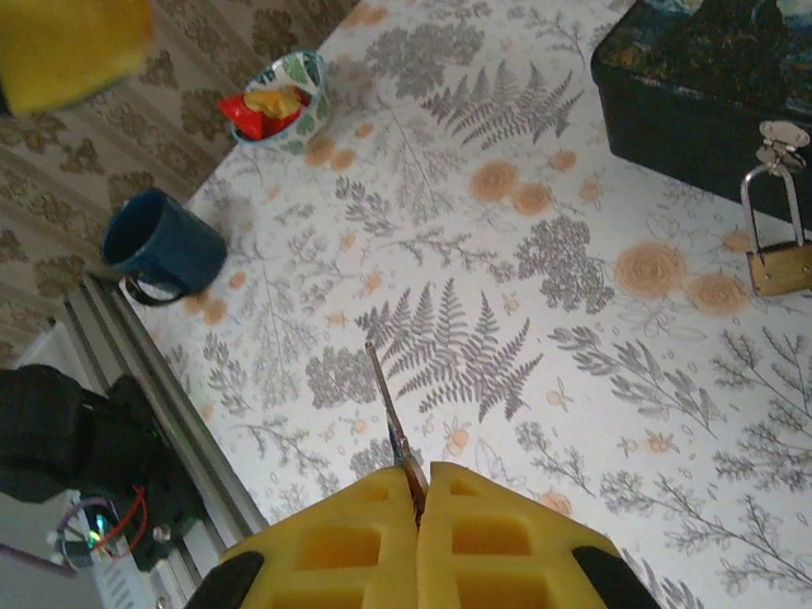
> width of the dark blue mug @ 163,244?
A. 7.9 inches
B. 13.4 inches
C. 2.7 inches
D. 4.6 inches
D. 4.6 inches
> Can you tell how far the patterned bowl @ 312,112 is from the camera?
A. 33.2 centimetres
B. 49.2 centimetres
B. 49.2 centimetres
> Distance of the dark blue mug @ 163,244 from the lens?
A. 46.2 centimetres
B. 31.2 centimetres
A. 46.2 centimetres
